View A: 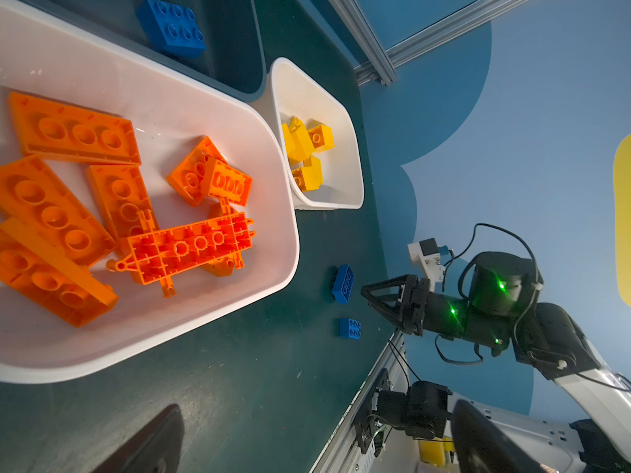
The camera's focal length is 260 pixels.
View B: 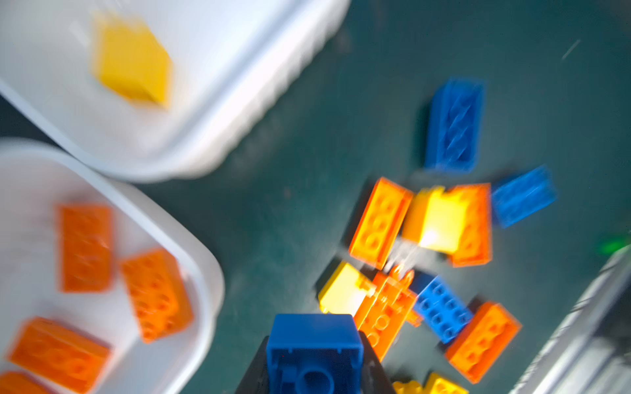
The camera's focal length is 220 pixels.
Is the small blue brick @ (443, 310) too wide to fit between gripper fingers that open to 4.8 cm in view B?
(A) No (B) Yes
A
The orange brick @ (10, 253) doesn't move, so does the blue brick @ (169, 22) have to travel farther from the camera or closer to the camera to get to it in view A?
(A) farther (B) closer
B
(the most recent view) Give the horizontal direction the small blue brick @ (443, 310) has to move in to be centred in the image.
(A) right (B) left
B
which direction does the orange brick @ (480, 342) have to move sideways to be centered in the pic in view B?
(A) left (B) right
A
